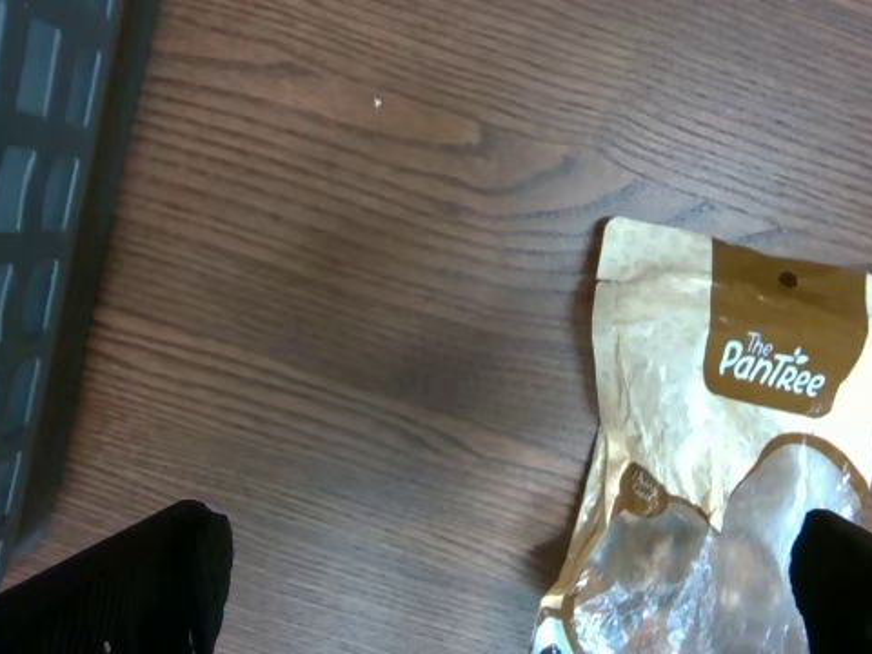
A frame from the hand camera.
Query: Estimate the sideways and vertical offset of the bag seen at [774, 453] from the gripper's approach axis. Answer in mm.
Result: You'd move 110 mm to the right and 78 mm down.
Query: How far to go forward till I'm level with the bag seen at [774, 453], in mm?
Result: 121 mm forward.
